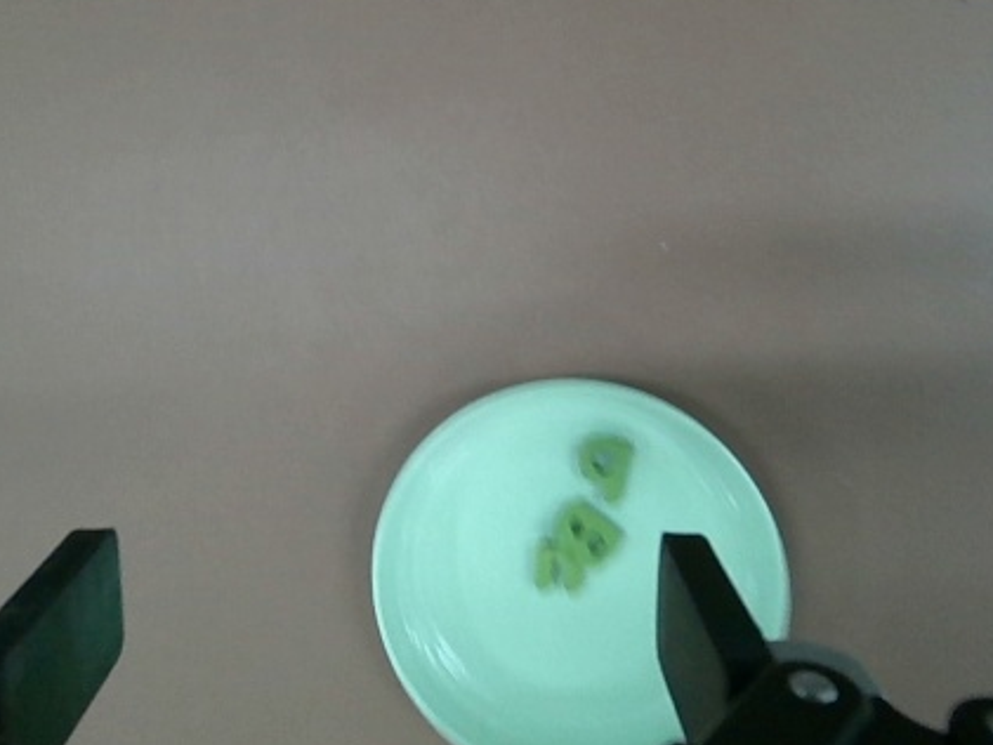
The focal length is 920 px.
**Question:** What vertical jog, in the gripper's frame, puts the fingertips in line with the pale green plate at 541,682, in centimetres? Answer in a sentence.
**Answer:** The up/down move of the end effector in its own frame that lines it up with the pale green plate at 541,682 is 19.2 centimetres down.

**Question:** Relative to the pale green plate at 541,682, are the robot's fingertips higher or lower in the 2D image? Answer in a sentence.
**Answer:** The robot's fingertips are higher in the 2D image.

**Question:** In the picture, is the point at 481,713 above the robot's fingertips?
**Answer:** No.

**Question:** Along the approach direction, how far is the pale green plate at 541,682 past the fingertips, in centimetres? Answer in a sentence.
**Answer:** To be level with the pale green plate at 541,682, the gripper must still advance 28.8 centimetres.

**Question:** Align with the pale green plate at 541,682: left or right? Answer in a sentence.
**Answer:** From the hand's current position, the pale green plate at 541,682 is to the right.

